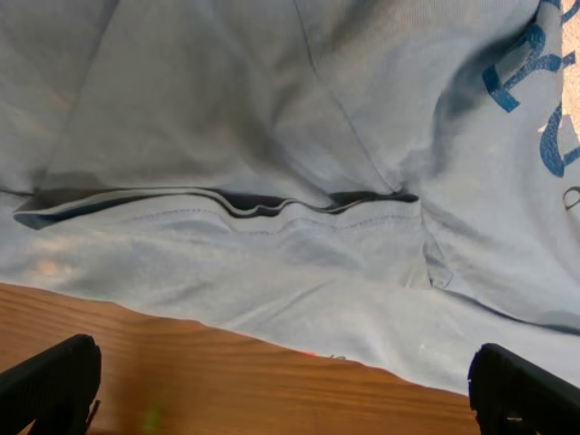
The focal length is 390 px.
Between the spot at (332, 19) and the spot at (285, 335), how much farther out is the latter, in cm? Roughly is fine. Reply in plain English.
It's 12 centimeters deeper.
Quick one: depth of the spot at (419, 319), in cm? Roughly is fine. Reply in plain English.
About 27 centimeters.
What's the distance from my viewpoint to the spot at (315, 271), in cm? Roughly is fine. Reply in plain English.
Its depth is about 23 centimeters.
Which of these two is further from the camera: the spot at (433, 206), the spot at (80, 341)? Reply in plain English.
The spot at (433, 206) is deeper.
Estimate the true distance between the spot at (433, 206) and the spot at (80, 341). Give it in cm. Roughly is fine. Reply in plain English.
About 18 centimeters apart.
